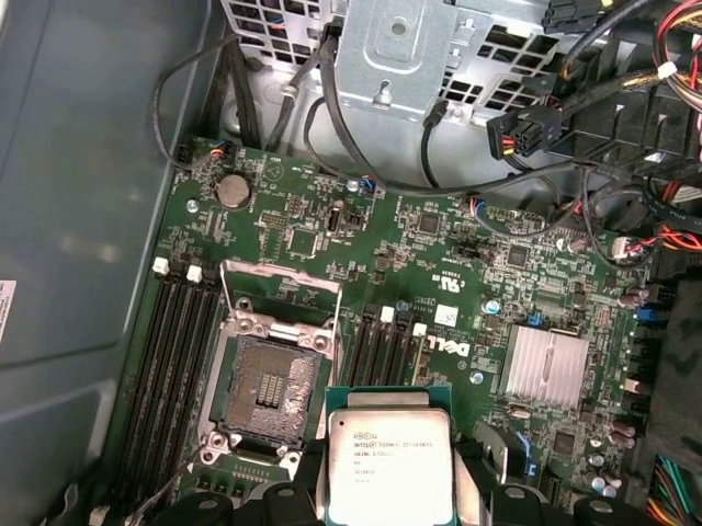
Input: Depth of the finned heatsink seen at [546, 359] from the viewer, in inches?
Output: Maybe 10.2 inches.
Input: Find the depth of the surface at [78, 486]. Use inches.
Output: Somewhere near 9.7 inches.
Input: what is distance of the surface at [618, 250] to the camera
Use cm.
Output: The surface at [618, 250] sits about 26.8 centimeters away.
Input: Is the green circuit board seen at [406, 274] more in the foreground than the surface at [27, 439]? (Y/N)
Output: N
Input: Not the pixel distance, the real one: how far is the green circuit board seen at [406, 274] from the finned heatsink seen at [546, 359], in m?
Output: approx 0.098 meters
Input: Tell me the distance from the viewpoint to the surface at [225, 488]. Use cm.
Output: 26.0 centimeters from the camera.
